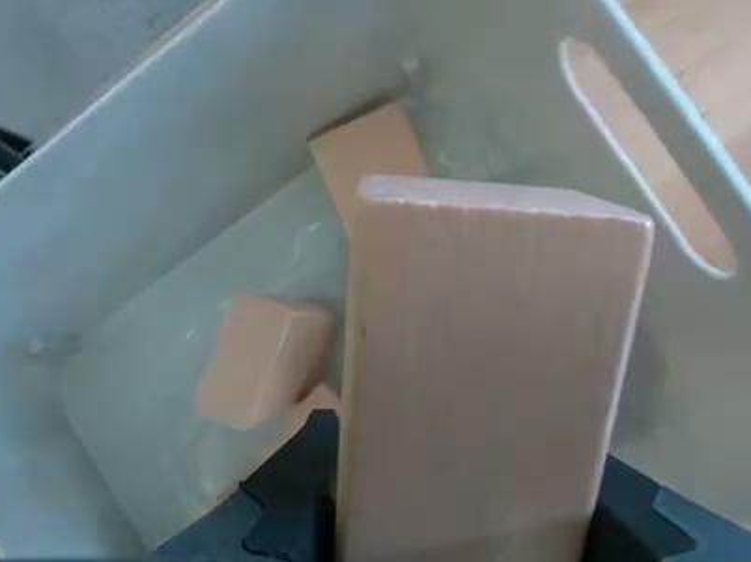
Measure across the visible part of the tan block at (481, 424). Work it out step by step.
Real size: about 3.2 cm
Opposite edges: (340, 421), (609, 428)
Size in the image = sqrt((609 - 340)^2 + (428 - 421)^2) = 269 px
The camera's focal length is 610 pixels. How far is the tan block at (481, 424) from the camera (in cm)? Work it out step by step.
Depth = focal length * real size / size in the image = 610 * 3.2 / 269 = 7.3 cm
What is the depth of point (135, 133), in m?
0.137
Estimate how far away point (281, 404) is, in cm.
15.7
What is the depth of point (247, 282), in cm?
20.0
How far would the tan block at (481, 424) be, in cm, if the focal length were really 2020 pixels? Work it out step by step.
Depth = focal length * real size / size in the image = 2020 * 3.2 / 269 = 24.0 cm
